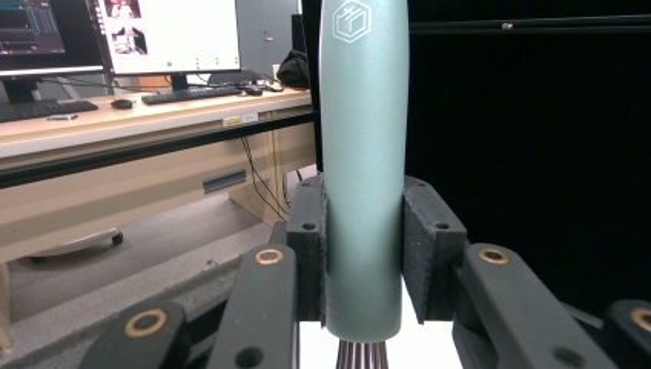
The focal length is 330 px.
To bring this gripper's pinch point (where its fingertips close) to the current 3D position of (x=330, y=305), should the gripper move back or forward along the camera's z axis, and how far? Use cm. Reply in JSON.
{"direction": "back", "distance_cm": 2.0}

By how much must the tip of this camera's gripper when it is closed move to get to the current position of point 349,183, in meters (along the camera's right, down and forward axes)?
(-0.003, -0.008, -0.025)

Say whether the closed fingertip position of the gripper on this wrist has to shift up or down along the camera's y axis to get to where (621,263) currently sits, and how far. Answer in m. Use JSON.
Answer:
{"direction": "down", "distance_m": 0.207}

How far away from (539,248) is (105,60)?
5.940 feet

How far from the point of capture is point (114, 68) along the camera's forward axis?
4.714 feet

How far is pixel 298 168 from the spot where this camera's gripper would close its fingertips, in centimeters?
168.7

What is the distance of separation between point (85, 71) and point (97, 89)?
1.253 ft

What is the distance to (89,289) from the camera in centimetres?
144.3

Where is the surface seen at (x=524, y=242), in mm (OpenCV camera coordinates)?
(643, 186, 1073)

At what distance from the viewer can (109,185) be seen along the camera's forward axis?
49.66 inches

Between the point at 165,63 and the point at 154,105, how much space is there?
0.861 feet

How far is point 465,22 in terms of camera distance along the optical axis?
100.4 centimetres

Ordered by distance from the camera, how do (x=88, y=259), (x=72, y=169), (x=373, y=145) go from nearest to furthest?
(x=373, y=145) < (x=72, y=169) < (x=88, y=259)

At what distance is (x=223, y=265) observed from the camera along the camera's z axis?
1582 millimetres

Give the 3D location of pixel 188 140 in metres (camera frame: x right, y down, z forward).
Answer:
(-0.431, -0.138, 1.041)

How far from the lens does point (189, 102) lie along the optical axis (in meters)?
1.459

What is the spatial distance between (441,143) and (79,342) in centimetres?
149.6

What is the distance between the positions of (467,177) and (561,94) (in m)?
0.374

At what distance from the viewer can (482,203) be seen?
1145 millimetres

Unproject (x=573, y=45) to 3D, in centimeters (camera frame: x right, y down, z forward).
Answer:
(62.6, -35.2, 83.5)

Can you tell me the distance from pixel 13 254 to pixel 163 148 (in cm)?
69.8

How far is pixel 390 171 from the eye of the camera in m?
0.090

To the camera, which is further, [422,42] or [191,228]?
[191,228]

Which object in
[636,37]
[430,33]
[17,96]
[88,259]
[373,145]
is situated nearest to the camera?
[373,145]

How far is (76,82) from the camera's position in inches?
65.69

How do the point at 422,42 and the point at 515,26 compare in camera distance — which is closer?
the point at 515,26

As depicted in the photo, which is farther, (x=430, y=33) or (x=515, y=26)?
(x=430, y=33)
